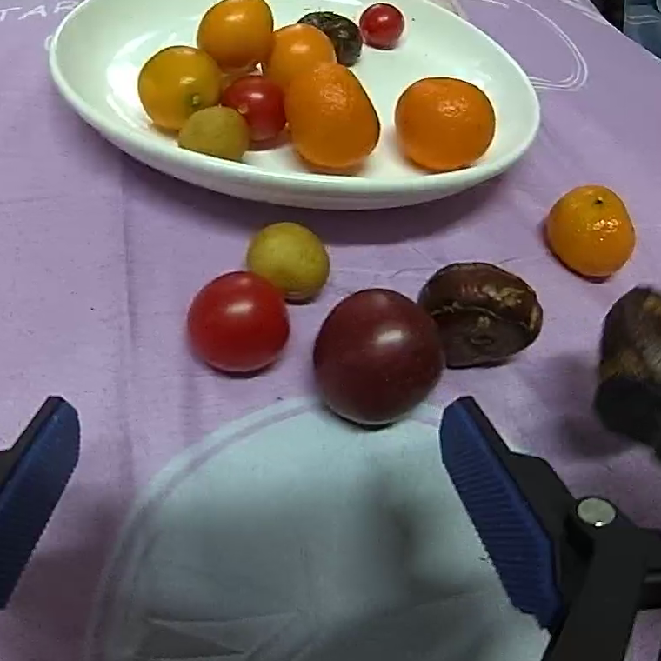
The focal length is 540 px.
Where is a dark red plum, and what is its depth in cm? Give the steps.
Position in the image: (377, 355)
Edges: (336, 414), (415, 303)
Apparent span = sqrt((415 - 336)^2 + (414 - 303)^2) = 136 px
Real span ≈ 3.8 cm
Distance = focal length * real span / apparent span = 540 * 3.8 / 136 = 15.1 cm
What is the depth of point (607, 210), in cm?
19.5
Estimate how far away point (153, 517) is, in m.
0.131
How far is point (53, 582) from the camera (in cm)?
11.5
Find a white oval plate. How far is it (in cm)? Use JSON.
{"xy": [102, 55], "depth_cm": 26.6}
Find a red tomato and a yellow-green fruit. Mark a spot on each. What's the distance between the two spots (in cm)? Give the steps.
Red tomato: pixel (238, 322), depth ≈ 15.1 cm
Yellow-green fruit: pixel (289, 261), depth ≈ 17.2 cm
Offset across the image ≈ 2.3 cm
Depth offset = 17.2 - 15.1 = 2.1 cm
Straight-line distance = sqrt(offset across the image^2 + depth offset^2) = sqrt(2.3^2 + 2.1^2) = 3.1 cm
